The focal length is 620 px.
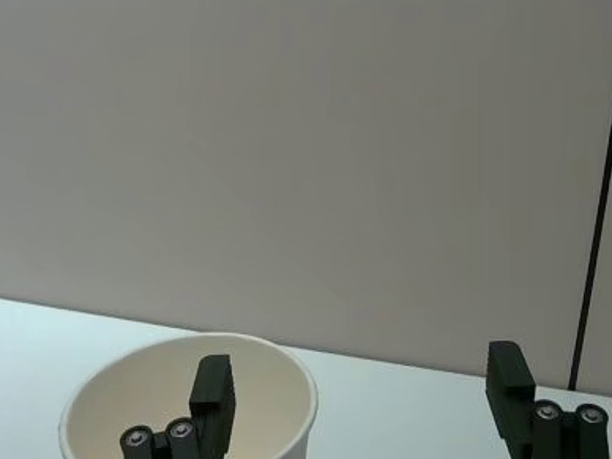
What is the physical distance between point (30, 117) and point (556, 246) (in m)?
0.371

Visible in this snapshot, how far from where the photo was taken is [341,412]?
0.398 metres

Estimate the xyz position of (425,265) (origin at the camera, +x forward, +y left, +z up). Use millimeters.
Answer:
(402, -78, -23)

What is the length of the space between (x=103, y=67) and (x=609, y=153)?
12.79 inches

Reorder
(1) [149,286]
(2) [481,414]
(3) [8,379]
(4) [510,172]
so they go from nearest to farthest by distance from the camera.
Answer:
(4) [510,172]
(2) [481,414]
(3) [8,379]
(1) [149,286]

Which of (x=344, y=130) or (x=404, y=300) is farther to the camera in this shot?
(x=404, y=300)

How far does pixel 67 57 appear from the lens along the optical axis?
425 millimetres

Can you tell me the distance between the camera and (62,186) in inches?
18.54

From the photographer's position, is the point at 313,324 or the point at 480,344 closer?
the point at 480,344

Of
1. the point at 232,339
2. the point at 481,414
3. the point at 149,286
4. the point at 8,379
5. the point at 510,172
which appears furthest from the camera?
the point at 149,286

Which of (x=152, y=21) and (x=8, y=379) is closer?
(x=152, y=21)

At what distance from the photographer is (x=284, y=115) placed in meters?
0.391

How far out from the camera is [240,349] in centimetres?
26.8

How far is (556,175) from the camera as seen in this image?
0.351 meters

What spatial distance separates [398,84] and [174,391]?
20.9 centimetres

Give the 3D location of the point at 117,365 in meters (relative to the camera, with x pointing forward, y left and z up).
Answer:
(0.252, 0.073, -0.053)

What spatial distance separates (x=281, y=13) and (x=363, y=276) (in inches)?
7.01

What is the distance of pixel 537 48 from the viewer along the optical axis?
326mm

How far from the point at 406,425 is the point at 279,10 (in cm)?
26.3

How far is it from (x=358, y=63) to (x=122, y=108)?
0.170m

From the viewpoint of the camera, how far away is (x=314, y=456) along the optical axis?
36.8cm

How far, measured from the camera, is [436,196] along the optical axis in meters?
0.381

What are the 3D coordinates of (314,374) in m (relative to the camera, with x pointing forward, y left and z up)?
(0.431, -0.007, -0.098)
